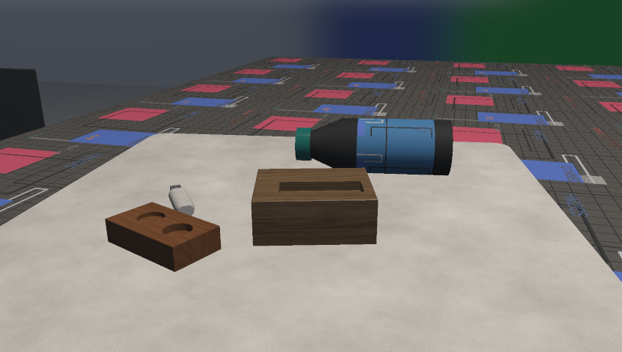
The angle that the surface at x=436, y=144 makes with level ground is 67°.
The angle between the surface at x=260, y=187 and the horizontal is 0°.
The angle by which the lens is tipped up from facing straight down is 71°.
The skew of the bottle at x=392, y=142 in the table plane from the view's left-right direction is 7°.
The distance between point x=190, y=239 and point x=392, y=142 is 8.1 in.
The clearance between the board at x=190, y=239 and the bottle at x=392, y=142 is 5.7 in.
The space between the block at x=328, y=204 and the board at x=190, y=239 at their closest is 0.8 in.
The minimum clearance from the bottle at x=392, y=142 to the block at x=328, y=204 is 2.4 in.
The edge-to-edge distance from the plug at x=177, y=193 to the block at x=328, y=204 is 1.8 in.
